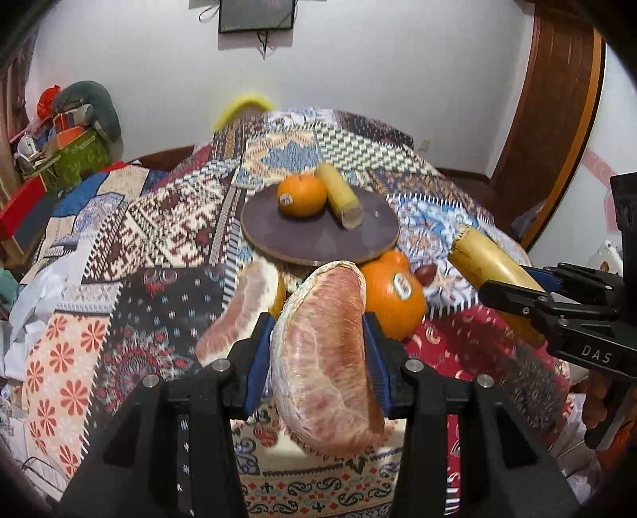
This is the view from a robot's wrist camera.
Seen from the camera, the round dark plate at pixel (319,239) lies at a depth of 0.281 metres.
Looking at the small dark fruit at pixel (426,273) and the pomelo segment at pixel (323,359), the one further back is the small dark fruit.
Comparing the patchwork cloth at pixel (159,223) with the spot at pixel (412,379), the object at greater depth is the patchwork cloth at pixel (159,223).
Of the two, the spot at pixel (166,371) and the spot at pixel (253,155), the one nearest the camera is the spot at pixel (166,371).
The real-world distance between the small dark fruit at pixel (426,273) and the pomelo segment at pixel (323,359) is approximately 0.179 metres.
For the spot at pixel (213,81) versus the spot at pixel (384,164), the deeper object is the spot at pixel (213,81).
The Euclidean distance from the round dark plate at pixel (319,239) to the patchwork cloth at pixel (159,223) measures 0.207 metres.
